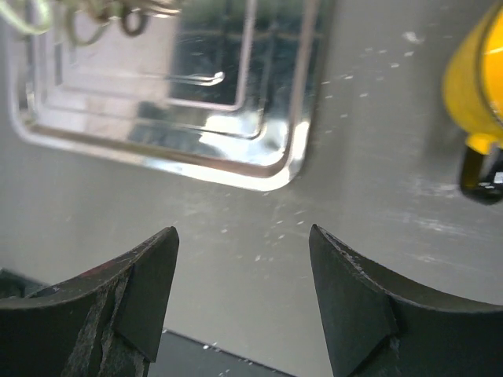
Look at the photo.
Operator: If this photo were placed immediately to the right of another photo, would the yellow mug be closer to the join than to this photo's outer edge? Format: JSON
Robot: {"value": "no"}
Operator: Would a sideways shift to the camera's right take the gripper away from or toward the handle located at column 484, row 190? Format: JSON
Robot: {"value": "toward"}
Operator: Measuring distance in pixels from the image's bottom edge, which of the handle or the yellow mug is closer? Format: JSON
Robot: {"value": "the handle"}
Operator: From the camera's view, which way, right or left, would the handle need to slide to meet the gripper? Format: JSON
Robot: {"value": "left"}
